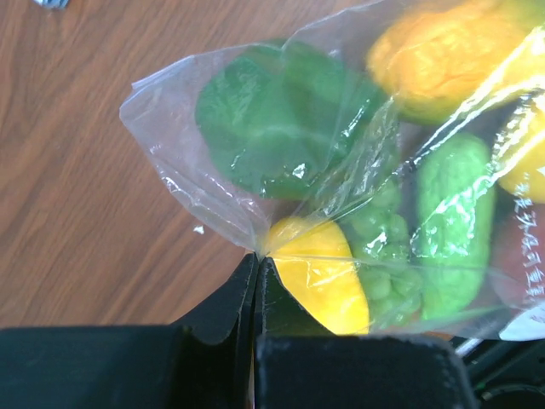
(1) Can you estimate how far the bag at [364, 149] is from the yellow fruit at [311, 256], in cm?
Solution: roughly 7.6 centimetres
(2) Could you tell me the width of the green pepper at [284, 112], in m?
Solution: Approximately 0.097 metres.
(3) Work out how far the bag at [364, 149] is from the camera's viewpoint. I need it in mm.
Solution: It's 211 millimetres away.
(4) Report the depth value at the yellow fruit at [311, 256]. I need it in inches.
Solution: Close to 7.5 inches.
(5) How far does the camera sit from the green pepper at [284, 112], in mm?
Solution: Roughly 215 millimetres from the viewpoint.
